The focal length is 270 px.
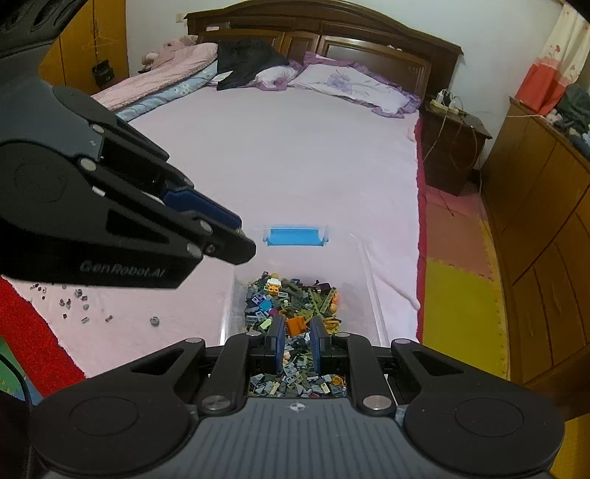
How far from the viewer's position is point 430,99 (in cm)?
148.3

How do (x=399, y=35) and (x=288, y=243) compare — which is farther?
(x=399, y=35)

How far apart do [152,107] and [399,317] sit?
1478 mm

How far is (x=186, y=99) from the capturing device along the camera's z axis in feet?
4.06

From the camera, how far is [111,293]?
43.4 centimetres

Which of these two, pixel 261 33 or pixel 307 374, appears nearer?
pixel 307 374

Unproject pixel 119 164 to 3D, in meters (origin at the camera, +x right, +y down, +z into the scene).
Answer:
(-0.091, -0.048, 0.113)

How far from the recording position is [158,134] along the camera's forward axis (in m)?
0.92

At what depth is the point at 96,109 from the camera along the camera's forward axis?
10.7cm

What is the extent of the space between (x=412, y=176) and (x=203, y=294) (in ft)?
2.52

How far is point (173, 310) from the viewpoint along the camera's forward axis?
1.430 feet

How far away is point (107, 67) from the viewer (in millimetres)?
1740

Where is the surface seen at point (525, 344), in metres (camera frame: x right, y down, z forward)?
(0.952, 0.364, 0.814)

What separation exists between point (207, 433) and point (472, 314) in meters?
1.32

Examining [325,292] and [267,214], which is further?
[267,214]

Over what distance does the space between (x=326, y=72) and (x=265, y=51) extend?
43.4 centimetres

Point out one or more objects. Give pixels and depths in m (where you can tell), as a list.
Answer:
- clear plastic bin [369,284]
- blue latch [295,236]: 0.438 m
- orange brick [295,325]
- nightstand [454,147]: 1.400 m

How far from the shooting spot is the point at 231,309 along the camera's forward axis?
322 mm
